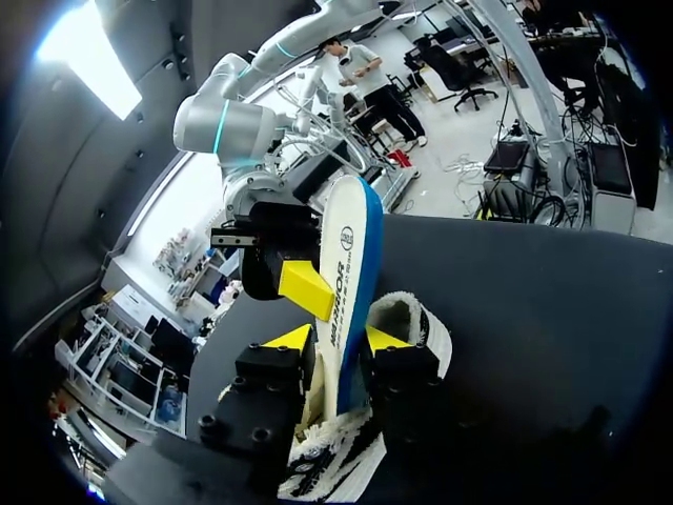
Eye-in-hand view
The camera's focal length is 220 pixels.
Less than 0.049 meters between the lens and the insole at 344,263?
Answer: Nope
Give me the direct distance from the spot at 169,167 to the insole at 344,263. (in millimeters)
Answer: Estimated: 4758 millimeters.
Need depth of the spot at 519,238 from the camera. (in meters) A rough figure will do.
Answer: It's 0.15 meters away.
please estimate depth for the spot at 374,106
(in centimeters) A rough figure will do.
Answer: It's roughly 201 centimeters from the lens.
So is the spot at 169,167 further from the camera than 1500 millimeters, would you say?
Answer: Yep
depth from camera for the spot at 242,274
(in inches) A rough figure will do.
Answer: 9 inches or so.
